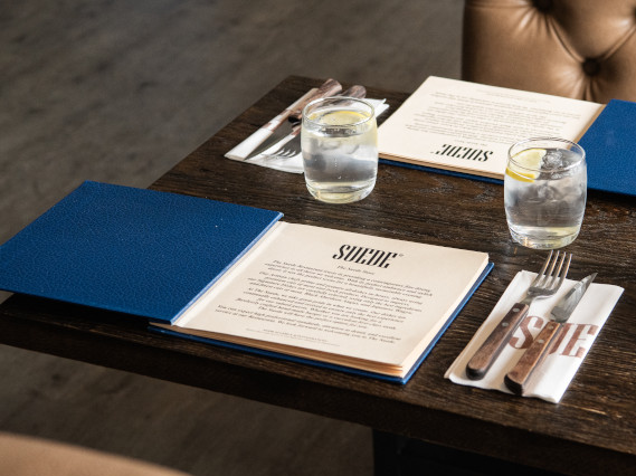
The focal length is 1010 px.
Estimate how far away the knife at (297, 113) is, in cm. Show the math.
Opposite edges: (333, 79), (256, 158)
Real span across the view ≈ 13.5 cm
Span in the image = √((333 - 256)² + (158 - 79)²) = 110 px
Depth = focal length × real span / span in the image = 1010 × 13.5 / 110 = 124.0 cm
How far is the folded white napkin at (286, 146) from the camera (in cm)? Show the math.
Opposite edges: (224, 156), (388, 105)
Real span across the view ≈ 19.5 cm
Span in the image = √((388 - 224)² + (156 - 105)²) = 172 px
Depth = focal length × real span / span in the image = 1010 × 19.5 / 172 = 114.5 cm
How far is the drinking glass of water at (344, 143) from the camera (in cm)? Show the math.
Opposite edges: (339, 96), (339, 203)
Real span across the view ≈ 11.1 cm
Span in the image = 203 - 96 = 107 px
Depth = focal length × real span / span in the image = 1010 × 11.1 / 107 = 104.8 cm
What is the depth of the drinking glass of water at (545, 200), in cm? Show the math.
Opposite edges: (545, 137), (545, 249)
Real span across the view ≈ 10.6 cm
Span in the image = 249 - 137 = 112 px
Depth = focal length × real span / span in the image = 1010 × 10.6 / 112 = 95.6 cm
